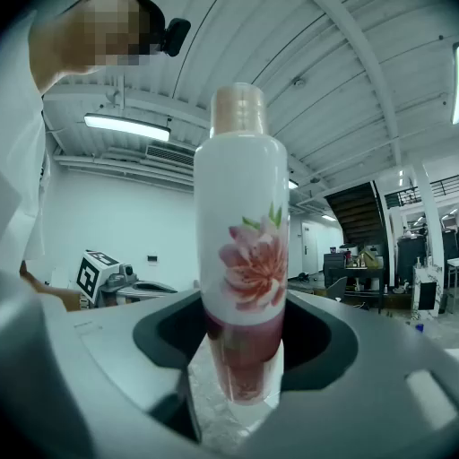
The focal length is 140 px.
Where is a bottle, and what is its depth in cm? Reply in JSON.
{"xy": [240, 166], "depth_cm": 7.0}
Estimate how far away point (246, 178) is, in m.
0.070
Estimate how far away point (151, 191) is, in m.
2.357
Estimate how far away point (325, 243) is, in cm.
579.5
